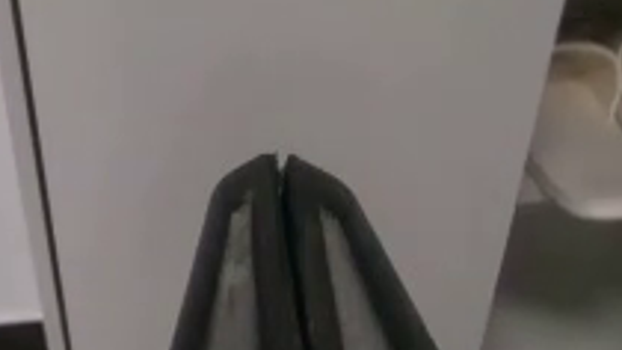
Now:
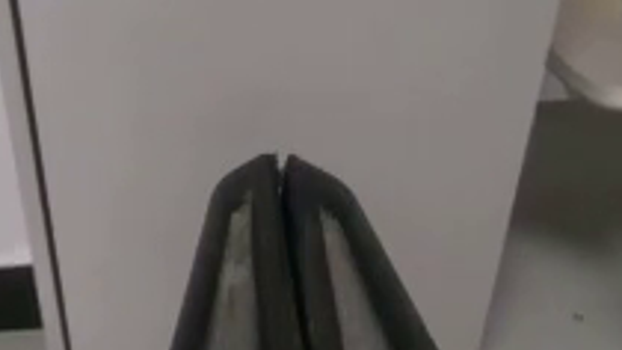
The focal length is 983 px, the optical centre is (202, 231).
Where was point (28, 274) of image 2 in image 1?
[36, 324]
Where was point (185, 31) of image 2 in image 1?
[191, 168]
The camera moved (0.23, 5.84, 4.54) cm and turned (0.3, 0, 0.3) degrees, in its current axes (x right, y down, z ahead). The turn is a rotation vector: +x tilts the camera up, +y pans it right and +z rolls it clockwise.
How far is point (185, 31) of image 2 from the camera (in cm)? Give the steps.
Same point in image 1: (191, 168)
Lens distortion: small
With the camera's turn undone = (191, 168) rotated by (-0.3, 0, -0.3) degrees = (191, 173)
Disparity in y = 173 - 31 = 142 px
Pixels from centre = 173 - 231 = -58 px
Depth = (focal length * move down - pixels from centre * move ahead) / disparity = (983 * 5.84 - (-58) * 4.54) / 142 = (5740.72 - (-263.32)) / 142 = 6004.04 / 142 = 42.3 cm
